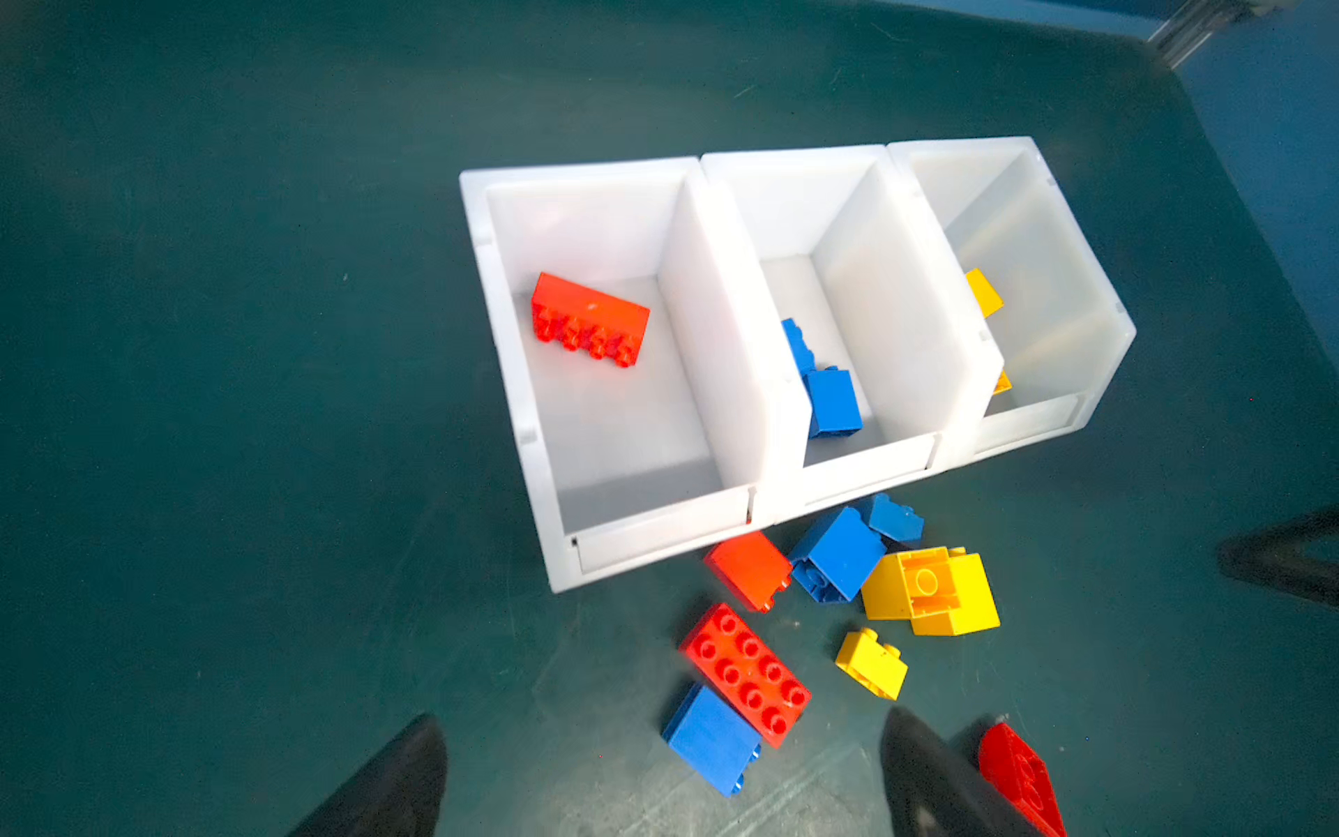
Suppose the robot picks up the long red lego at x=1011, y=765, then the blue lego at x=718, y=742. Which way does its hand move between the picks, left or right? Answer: left
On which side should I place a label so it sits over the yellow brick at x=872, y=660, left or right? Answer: right
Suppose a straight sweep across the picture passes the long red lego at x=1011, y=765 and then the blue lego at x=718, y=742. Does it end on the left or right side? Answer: left
